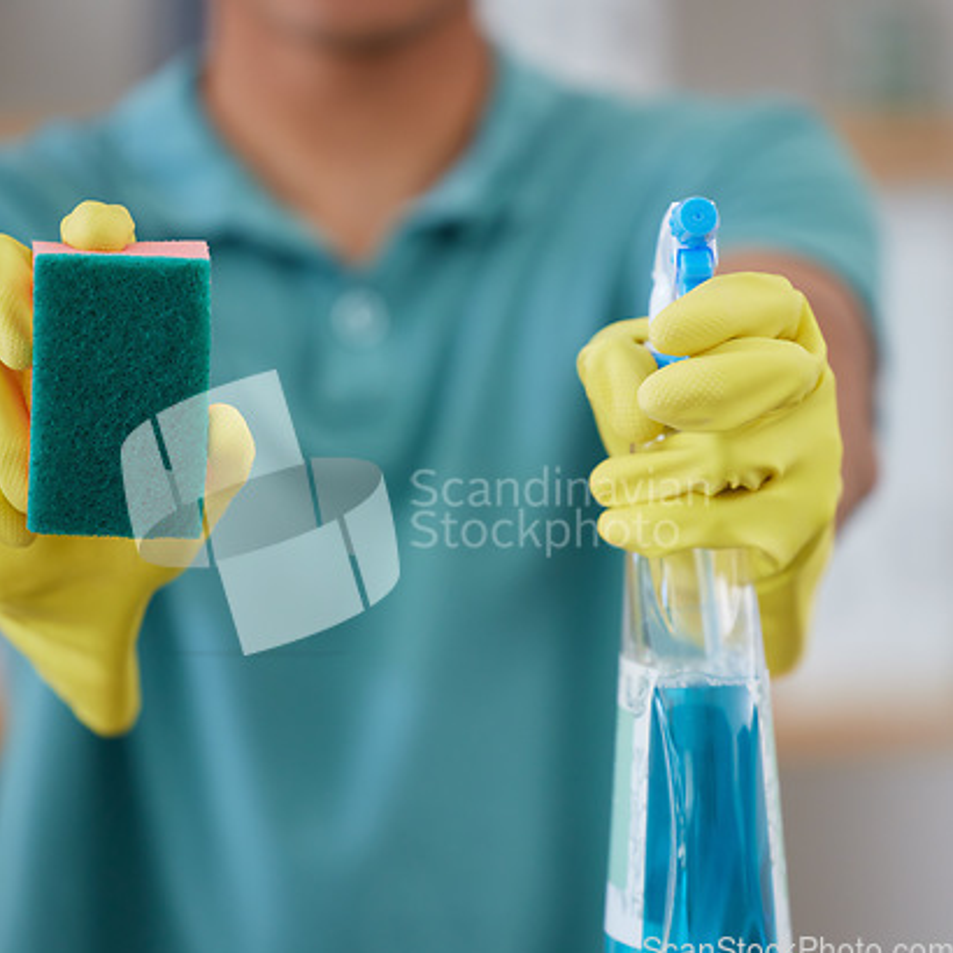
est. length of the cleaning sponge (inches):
4
